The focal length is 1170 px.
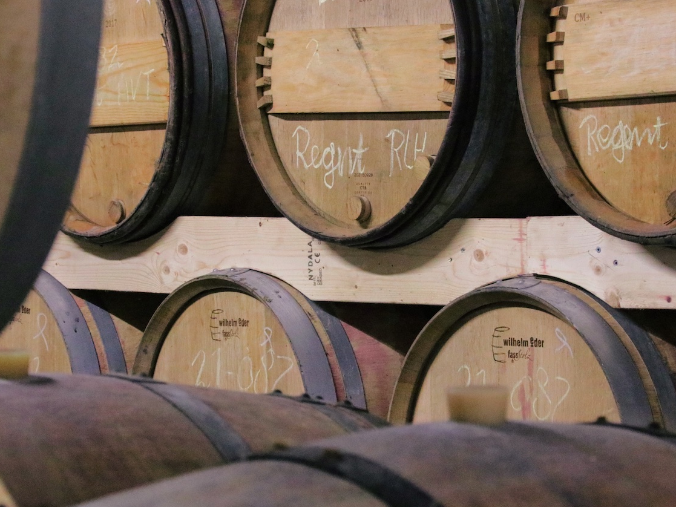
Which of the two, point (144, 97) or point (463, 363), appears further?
point (144, 97)

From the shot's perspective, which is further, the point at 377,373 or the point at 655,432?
the point at 377,373

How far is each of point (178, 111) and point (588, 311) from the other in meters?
1.58

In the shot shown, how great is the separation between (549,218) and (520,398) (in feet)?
1.55

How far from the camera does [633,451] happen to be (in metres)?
1.66

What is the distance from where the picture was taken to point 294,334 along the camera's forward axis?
3.46m

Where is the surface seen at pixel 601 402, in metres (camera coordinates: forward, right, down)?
(2.84, 0.64, 0.37)

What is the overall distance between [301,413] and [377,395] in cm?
99

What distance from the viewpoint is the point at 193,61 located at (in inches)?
149

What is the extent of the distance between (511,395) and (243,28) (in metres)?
1.43

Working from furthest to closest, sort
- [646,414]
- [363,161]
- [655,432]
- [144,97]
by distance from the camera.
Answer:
1. [144,97]
2. [363,161]
3. [646,414]
4. [655,432]

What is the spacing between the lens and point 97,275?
167 inches

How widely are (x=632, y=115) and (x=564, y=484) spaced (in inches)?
60.3

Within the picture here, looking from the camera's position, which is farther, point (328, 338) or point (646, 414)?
point (328, 338)

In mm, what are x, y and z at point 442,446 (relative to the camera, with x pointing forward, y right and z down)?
(1558, 140, 258)

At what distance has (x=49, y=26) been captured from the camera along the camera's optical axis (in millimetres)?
1124

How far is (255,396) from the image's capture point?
262cm

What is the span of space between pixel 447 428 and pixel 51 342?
3.01 m

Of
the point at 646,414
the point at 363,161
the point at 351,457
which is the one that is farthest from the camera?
the point at 363,161

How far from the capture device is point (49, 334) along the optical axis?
4413 mm

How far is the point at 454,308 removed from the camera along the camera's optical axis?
10.2 ft

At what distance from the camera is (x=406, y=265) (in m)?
3.36

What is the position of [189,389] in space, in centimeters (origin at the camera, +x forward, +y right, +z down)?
(251, -32, 29)
